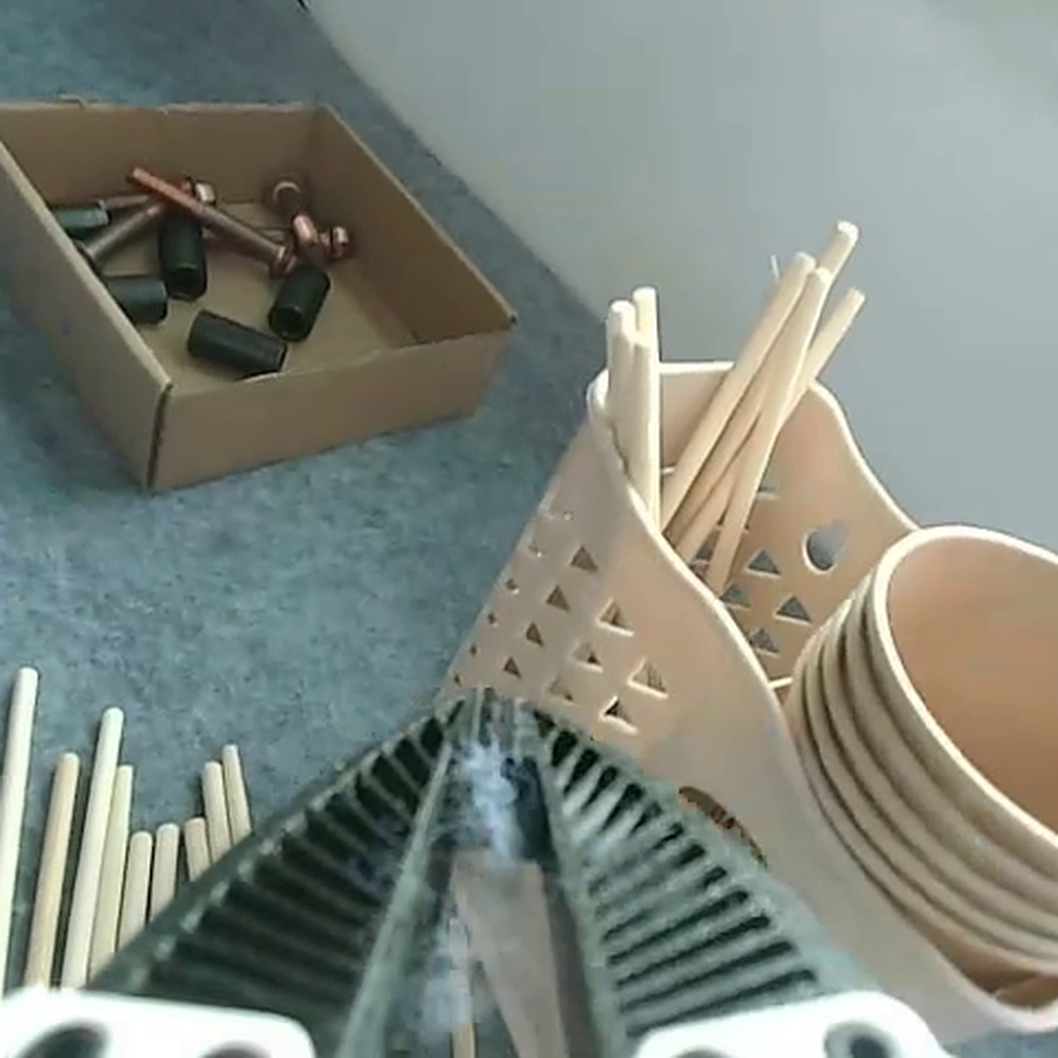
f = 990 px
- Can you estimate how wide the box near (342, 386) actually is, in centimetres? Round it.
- ~16cm
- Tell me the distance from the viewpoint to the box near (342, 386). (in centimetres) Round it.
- ~36cm
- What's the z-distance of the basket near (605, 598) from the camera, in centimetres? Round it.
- ~21cm
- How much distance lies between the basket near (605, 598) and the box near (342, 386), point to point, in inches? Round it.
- ~7in
